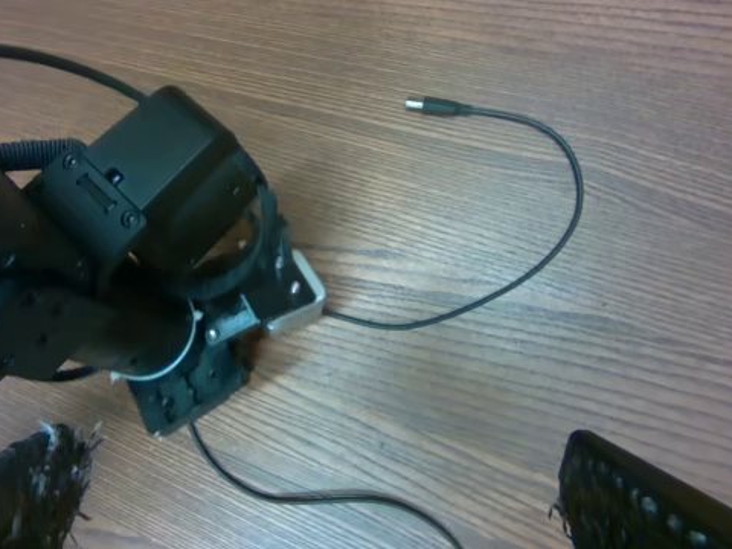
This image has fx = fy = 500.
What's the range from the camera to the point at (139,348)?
23.6 cm.

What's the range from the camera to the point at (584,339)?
36.2 cm.

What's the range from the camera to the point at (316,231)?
39.6 cm.

